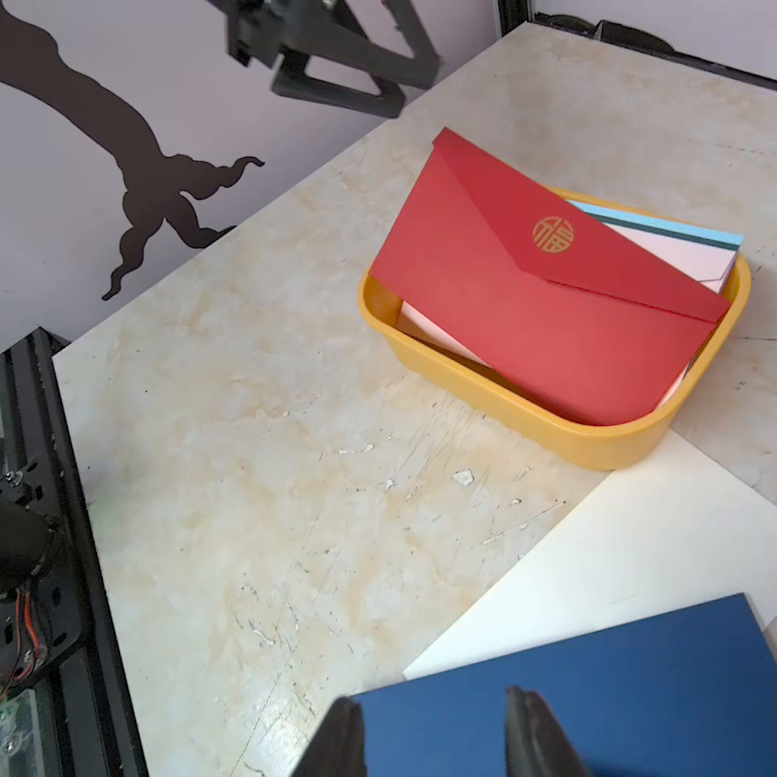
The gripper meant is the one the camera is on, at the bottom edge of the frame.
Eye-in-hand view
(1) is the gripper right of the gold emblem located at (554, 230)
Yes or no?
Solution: no
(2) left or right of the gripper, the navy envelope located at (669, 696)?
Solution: right
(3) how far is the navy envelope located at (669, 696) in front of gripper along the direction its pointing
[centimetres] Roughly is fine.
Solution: 11 centimetres
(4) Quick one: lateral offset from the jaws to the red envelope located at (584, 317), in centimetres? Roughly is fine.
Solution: 9 centimetres to the right
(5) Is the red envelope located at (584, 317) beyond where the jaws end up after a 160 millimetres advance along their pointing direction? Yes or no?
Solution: yes
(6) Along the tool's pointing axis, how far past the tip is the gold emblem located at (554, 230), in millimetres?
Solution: 293 millimetres
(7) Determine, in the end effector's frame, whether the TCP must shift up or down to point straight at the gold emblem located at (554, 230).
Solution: up
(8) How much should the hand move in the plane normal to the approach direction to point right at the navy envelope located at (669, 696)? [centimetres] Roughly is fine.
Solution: 12 centimetres to the right / 14 centimetres down
